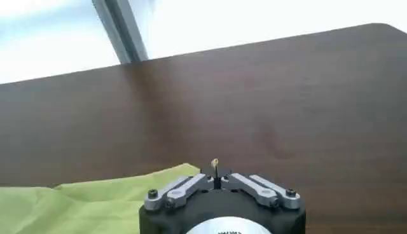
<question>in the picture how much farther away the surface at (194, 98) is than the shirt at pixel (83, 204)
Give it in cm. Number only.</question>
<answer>13.1</answer>
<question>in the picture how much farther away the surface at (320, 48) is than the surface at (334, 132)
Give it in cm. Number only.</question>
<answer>16.4</answer>
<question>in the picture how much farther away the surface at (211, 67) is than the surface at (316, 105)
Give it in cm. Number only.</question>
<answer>15.0</answer>
